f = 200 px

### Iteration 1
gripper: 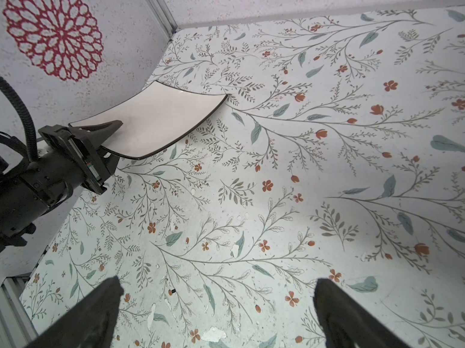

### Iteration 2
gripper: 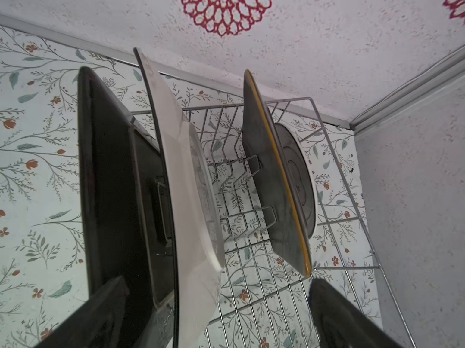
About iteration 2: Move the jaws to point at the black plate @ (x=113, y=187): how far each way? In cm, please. left by 7.3 cm; up by 1.6 cm
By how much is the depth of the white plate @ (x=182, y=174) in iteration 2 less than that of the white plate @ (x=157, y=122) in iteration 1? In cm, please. 20.8 cm

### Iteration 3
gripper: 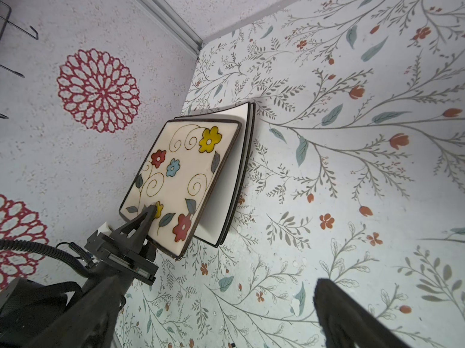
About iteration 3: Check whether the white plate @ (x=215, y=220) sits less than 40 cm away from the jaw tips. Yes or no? yes

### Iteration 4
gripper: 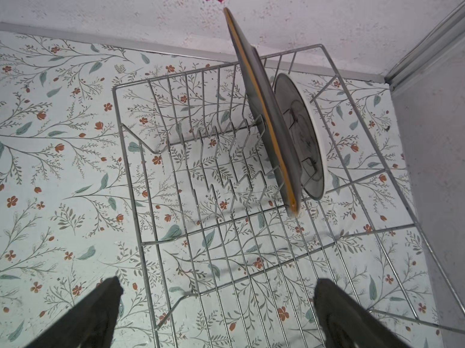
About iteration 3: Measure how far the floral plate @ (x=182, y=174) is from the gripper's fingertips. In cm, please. roughly 27.2 cm
